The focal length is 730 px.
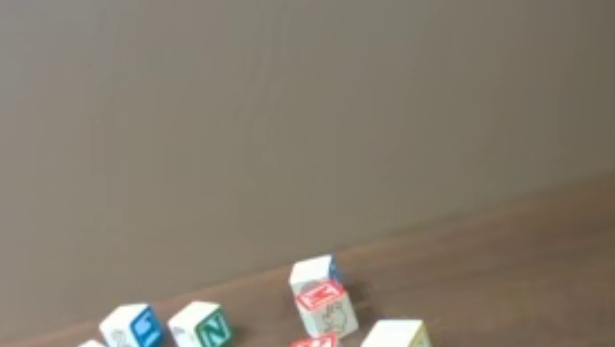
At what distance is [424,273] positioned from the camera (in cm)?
54.7

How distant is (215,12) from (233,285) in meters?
0.23

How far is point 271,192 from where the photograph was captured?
63.2 cm

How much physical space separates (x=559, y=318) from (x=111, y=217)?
1.277 ft

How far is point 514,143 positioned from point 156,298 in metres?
0.35

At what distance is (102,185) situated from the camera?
0.64 m

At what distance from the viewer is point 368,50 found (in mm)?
585

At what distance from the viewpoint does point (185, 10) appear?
1.909 feet

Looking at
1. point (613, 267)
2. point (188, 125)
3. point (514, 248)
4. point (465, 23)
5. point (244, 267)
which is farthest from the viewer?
point (244, 267)

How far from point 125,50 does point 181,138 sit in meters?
0.08

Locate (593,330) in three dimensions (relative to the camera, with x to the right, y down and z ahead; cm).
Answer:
(17.0, 9.2, 41.5)

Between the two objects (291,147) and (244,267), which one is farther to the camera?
(244,267)

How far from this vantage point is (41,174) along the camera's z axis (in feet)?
2.08

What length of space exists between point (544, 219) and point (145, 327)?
326mm

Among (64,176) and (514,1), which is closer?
(514,1)

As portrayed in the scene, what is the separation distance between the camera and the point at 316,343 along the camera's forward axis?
1.461ft

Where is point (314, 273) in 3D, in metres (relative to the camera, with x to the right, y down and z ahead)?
(0.006, 0.075, 0.538)

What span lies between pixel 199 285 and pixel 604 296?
1.185 feet

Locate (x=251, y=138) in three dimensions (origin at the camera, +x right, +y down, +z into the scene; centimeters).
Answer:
(-4.5, -2.7, 61.5)

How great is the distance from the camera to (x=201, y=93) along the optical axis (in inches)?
23.78

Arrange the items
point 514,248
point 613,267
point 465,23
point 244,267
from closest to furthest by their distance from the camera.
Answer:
point 613,267, point 514,248, point 465,23, point 244,267

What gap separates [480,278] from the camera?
51.5 cm

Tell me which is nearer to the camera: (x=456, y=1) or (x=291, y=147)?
(x=456, y=1)
